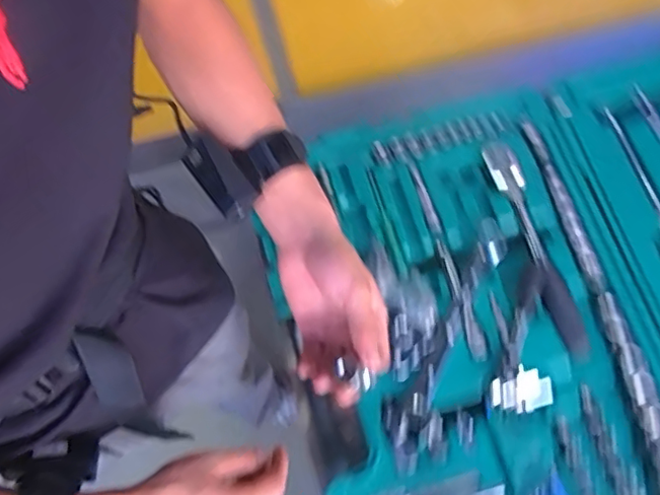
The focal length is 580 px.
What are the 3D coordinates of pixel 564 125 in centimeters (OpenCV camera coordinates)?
(27.7, -14.5, 68.9)

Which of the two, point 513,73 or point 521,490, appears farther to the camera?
point 513,73

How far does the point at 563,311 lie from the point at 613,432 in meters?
0.13

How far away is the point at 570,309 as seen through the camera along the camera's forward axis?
24.27 inches

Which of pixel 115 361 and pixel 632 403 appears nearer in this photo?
pixel 115 361

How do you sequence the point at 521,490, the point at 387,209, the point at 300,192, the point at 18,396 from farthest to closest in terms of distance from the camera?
the point at 387,209, the point at 521,490, the point at 300,192, the point at 18,396

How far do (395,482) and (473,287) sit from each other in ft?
0.69

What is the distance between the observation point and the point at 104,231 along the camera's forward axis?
363mm

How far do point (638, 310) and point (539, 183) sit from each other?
17.3 centimetres

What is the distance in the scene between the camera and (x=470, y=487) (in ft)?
1.84

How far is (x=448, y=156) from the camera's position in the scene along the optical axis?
2.226ft

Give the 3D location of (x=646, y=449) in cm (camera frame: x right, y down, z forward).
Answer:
(31.2, 19.9, 57.3)

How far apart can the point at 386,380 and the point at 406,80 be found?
0.36 metres

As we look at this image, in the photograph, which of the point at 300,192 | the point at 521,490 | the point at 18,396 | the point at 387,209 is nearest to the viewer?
the point at 18,396

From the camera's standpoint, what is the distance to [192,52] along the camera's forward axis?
17.89 inches

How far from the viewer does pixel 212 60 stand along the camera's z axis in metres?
0.46

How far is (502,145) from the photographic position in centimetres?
68.1

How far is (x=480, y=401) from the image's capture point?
0.59 metres

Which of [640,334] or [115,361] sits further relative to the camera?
[640,334]

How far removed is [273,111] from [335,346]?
20.3cm

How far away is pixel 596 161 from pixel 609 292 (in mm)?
157

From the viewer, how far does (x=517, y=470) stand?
56.2 cm

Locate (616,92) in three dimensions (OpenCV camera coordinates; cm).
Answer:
(35.4, -19.1, 71.8)
